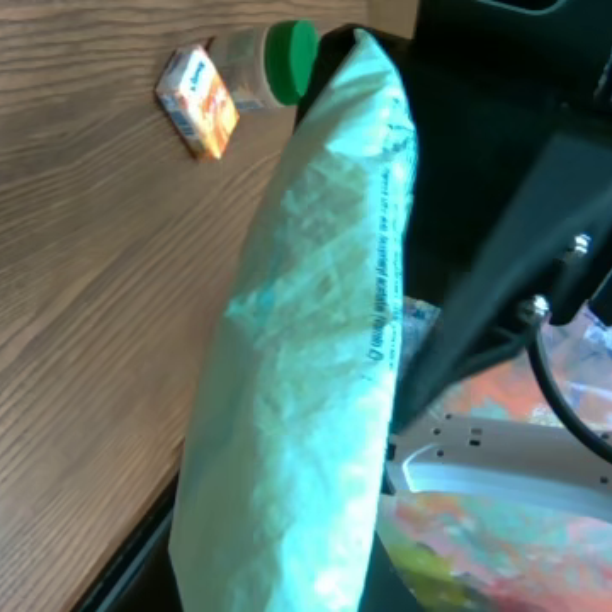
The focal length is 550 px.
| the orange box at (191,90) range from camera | 41.6 centimeters |
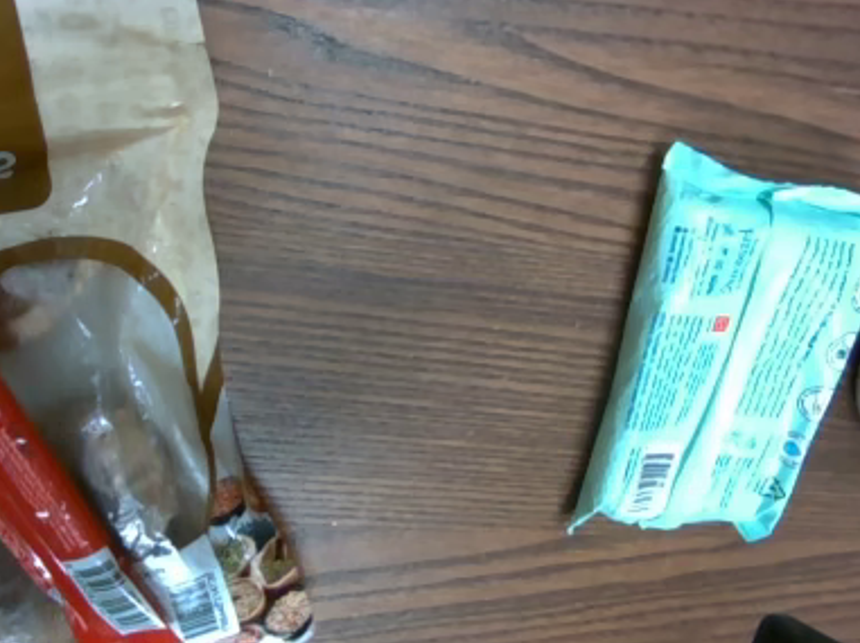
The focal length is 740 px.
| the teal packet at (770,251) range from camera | 21.8 centimeters |
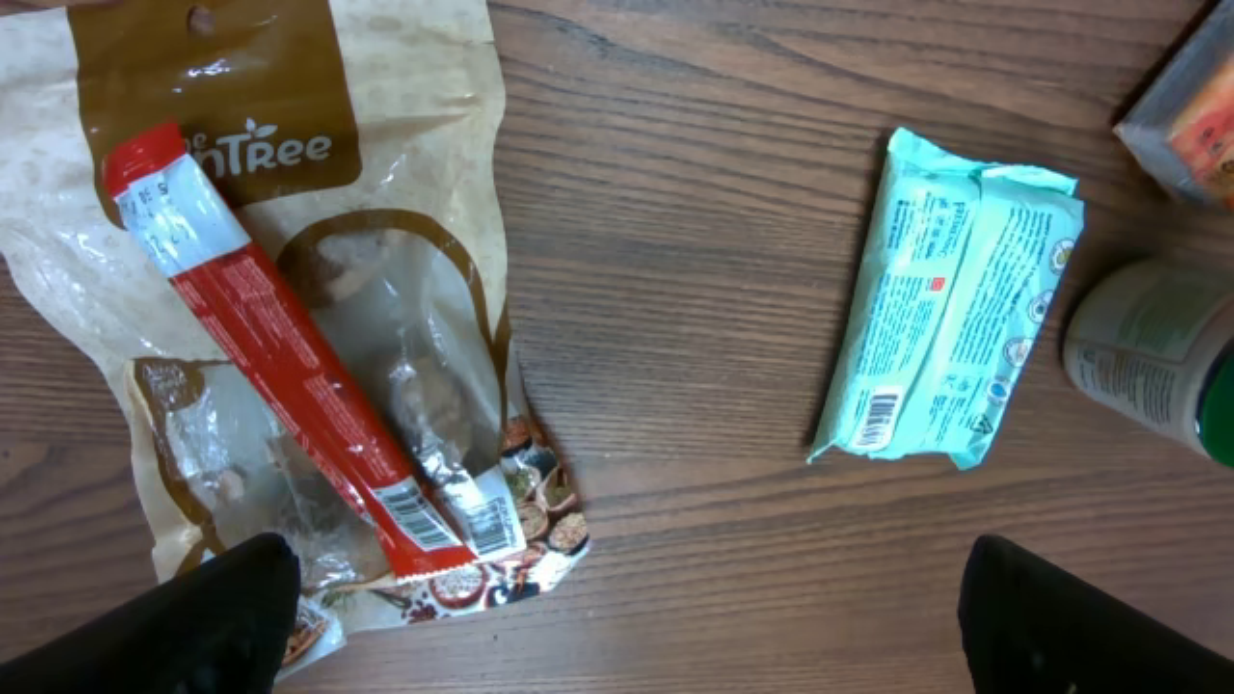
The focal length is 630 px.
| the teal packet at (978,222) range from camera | 21.8 centimeters |
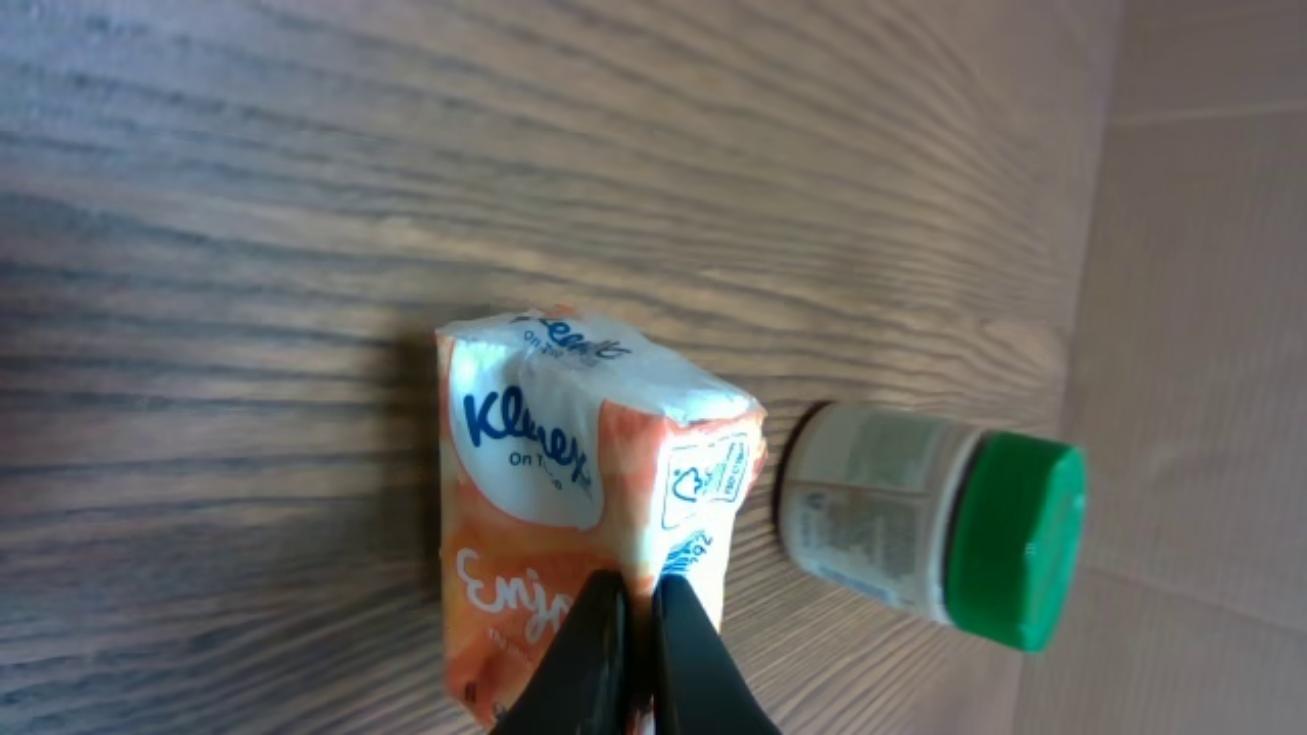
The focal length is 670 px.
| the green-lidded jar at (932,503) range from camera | 19.9 centimeters |
